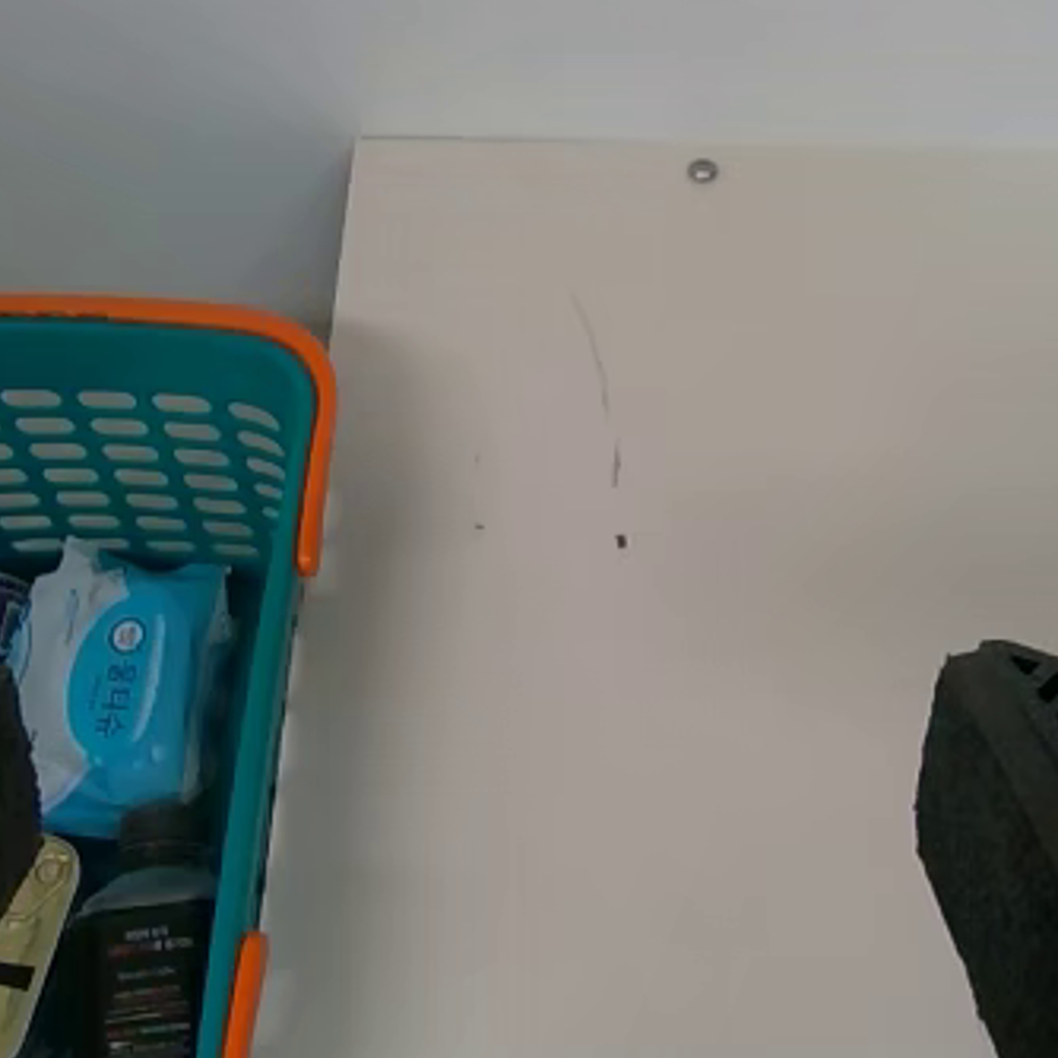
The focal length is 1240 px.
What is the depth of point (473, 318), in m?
0.55
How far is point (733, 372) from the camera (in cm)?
53.7
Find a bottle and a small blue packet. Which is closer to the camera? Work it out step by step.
Bottle: at (144, 929), depth ≈ 50.0 cm
Small blue packet: at (115, 650), depth ≈ 59.3 cm
Comparison: 50.0 < 59.3
Answer: bottle
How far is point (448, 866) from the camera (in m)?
0.44
